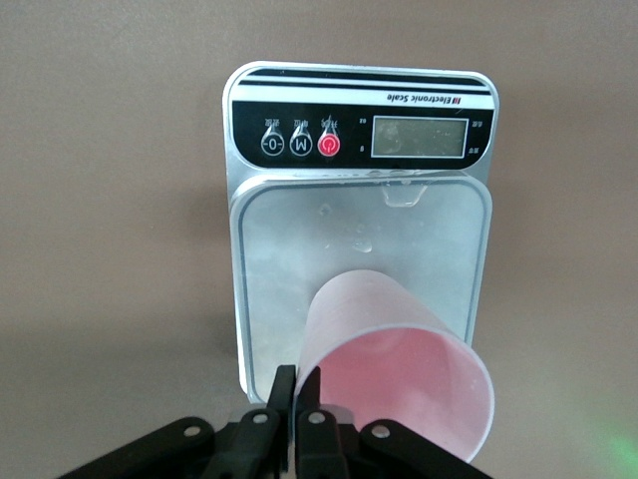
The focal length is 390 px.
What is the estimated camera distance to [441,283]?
0.23 m

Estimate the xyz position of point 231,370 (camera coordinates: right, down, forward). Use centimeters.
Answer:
(-6.3, 8.8, 26.7)

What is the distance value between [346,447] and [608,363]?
329 mm

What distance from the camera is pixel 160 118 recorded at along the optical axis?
0.20 metres

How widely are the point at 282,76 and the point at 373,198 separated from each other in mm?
75

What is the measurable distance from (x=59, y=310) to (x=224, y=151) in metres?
0.14

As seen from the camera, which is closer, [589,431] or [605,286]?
[605,286]

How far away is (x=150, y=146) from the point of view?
0.674 ft

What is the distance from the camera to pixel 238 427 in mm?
114

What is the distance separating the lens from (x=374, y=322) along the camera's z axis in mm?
136

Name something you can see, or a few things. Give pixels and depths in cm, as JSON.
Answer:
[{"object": "pink cup", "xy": [394, 384], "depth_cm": 19.6}]

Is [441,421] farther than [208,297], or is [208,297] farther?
[208,297]

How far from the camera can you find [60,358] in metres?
0.24

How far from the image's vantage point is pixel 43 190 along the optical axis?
8.05 inches

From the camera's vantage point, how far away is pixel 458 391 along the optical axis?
0.530 ft

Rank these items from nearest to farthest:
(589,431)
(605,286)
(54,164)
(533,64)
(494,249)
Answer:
(54,164) < (533,64) < (494,249) < (605,286) < (589,431)

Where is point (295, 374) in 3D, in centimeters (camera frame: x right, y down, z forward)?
(-1.1, 5.2, 15.3)

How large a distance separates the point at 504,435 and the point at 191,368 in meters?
0.28
